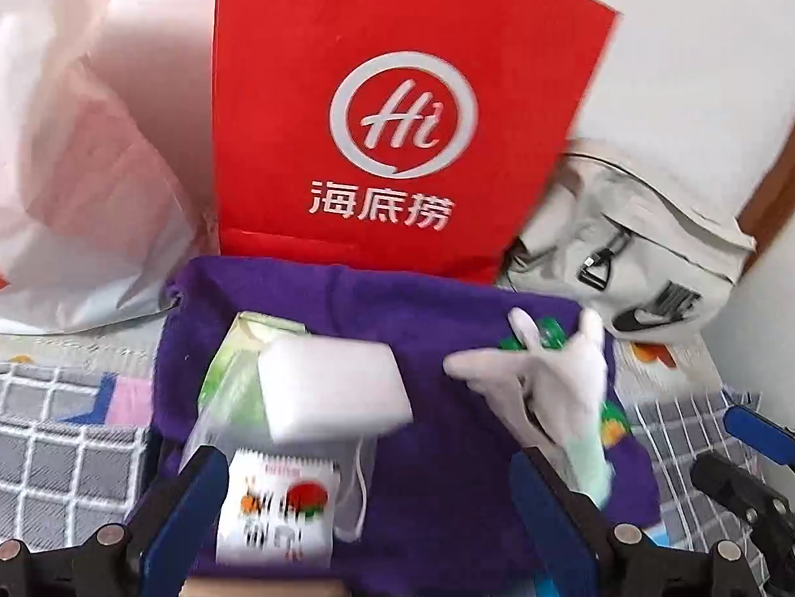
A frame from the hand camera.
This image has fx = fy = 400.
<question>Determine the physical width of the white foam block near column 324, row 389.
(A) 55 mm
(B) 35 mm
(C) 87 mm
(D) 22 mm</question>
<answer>A</answer>
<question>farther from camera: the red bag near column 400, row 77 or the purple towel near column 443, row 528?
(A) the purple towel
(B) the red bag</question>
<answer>A</answer>
